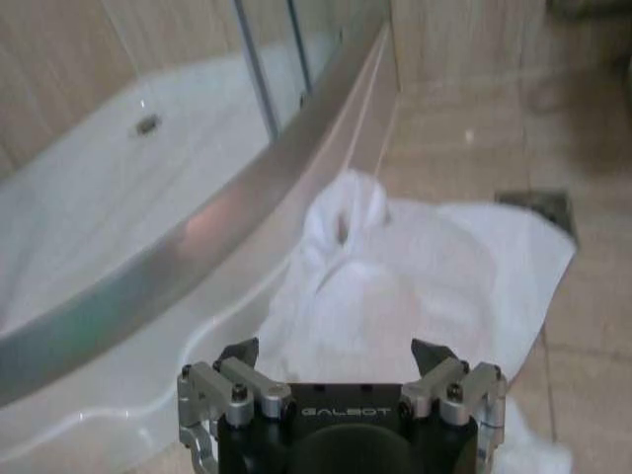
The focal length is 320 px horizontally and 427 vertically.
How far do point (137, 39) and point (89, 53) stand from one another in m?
0.142

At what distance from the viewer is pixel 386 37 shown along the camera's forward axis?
0.798m

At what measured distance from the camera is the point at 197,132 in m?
0.846

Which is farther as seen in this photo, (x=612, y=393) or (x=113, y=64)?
(x=113, y=64)

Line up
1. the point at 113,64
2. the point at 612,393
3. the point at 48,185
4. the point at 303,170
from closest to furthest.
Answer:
the point at 612,393
the point at 303,170
the point at 48,185
the point at 113,64

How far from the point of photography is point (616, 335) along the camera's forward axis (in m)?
0.422

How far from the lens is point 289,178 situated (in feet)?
1.705

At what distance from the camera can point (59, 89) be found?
88.3 centimetres

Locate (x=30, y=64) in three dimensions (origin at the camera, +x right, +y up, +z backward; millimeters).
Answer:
(-747, 342, -824)

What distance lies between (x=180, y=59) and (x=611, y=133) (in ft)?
3.597

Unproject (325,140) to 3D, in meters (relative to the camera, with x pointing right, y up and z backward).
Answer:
(0.010, 0.140, -0.594)

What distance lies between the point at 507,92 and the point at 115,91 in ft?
3.706

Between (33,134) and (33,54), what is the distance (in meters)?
0.153

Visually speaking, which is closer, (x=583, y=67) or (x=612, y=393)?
(x=612, y=393)

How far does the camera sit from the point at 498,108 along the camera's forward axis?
733 millimetres

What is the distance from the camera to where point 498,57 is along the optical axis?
0.746 meters

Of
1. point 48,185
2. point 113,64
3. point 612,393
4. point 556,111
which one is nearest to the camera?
point 612,393

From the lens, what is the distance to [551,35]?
0.690m

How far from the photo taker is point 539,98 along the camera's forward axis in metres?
0.697

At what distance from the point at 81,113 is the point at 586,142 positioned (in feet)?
4.101

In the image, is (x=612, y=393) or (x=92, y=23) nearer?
(x=612, y=393)

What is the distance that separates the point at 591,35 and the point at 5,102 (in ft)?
4.415

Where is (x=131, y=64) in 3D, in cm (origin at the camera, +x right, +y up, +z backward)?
(-62.5, 44.1, -106.0)
